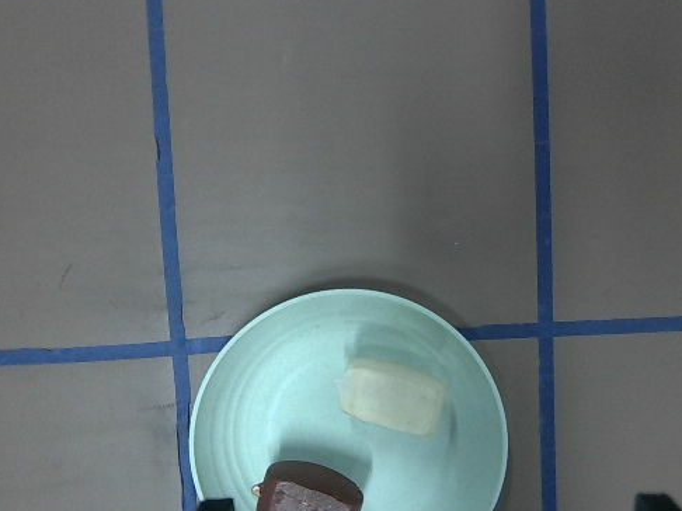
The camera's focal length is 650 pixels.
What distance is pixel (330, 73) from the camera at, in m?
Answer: Roughly 0.419 m.
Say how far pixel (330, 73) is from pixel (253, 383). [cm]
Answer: Roughly 20.7 cm.
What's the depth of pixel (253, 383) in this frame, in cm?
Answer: Roughly 43.0 cm.
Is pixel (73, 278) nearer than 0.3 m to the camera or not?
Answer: No.
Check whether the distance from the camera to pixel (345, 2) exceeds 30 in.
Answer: No.
